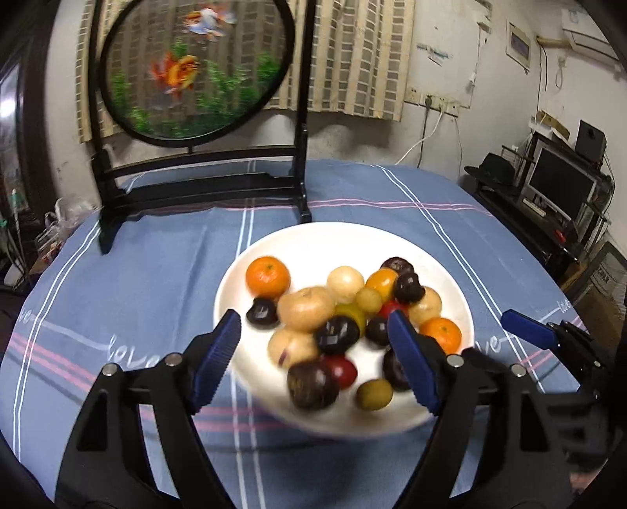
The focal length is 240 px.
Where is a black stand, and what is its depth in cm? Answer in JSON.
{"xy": [120, 205], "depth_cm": 32.0}
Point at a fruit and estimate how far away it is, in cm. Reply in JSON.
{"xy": [269, 278], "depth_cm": 22.5}
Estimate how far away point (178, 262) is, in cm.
27.9
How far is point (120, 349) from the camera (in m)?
0.170
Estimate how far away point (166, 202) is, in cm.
34.6
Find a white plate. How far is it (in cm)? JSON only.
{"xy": [312, 249], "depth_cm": 30.0}
